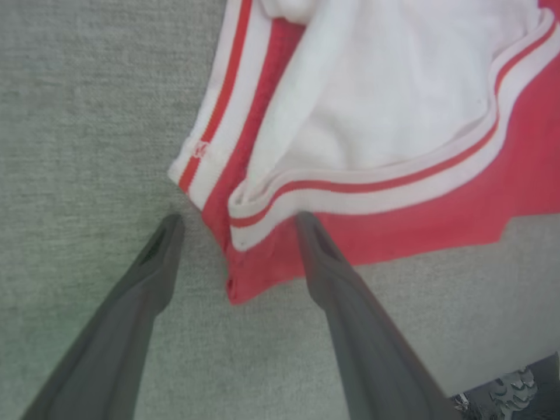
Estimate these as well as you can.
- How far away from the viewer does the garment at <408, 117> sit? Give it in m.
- 0.109 m
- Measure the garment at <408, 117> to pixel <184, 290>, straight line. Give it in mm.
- 104 mm
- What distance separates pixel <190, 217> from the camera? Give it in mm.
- 99 mm
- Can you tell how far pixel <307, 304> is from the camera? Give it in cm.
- 12.3 cm
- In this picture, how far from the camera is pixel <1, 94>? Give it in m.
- 0.075 m
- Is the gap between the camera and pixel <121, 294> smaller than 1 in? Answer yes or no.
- No
